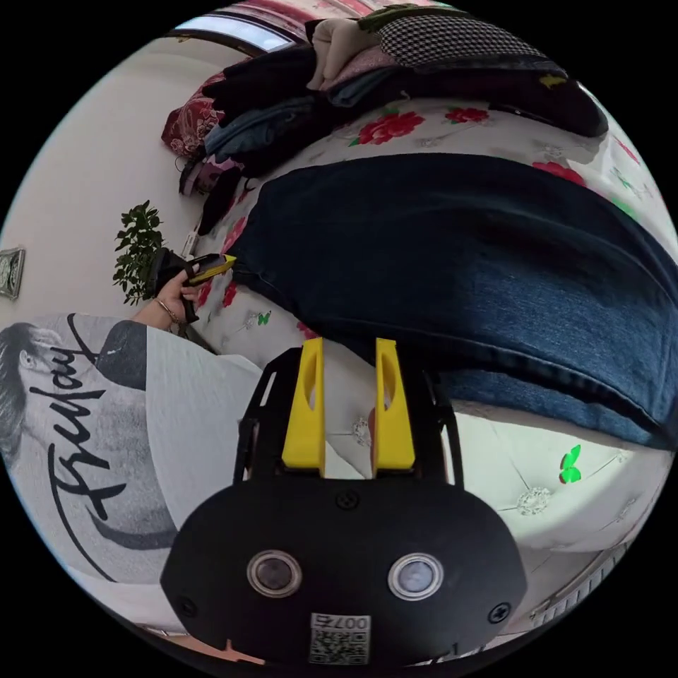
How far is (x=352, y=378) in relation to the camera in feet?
0.778

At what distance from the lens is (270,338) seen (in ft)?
1.080

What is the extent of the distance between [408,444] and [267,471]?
5.0 centimetres

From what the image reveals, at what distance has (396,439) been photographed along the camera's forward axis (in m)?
0.065

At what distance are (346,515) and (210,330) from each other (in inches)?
24.76

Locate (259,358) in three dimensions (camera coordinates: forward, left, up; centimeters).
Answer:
(33.7, 14.7, -2.3)

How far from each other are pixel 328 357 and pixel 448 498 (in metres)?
0.226

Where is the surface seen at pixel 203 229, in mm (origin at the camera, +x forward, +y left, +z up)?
(801, 739, 616)

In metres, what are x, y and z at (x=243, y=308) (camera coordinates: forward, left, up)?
(0.412, 0.223, 0.084)

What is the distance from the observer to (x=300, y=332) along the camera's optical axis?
29.0 centimetres

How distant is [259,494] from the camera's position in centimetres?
4.4

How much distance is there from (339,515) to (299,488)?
0.045 feet

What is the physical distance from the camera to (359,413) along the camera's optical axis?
0.736 ft

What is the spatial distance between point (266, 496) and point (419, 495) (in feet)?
0.141

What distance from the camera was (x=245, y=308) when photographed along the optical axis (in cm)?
40.5

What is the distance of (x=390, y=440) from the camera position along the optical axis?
0.065 m

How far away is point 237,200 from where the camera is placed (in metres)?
0.640
